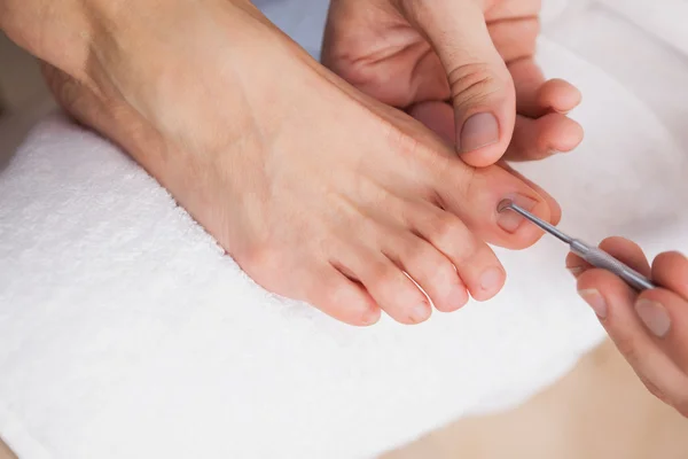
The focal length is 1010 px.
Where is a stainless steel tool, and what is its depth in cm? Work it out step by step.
Location: (585, 249)
Endpoints: (500, 202), (651, 288)
Apparent span = sqrt((651 - 500)**2 + (288 - 202)**2) = 174 px
Real span ~ 6.3 cm
Depth = focal length * real span / apparent span = 1010 * 6.3 / 174 = 36.6 cm
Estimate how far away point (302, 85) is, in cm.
44.1
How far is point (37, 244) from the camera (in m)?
0.40
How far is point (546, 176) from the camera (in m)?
0.47
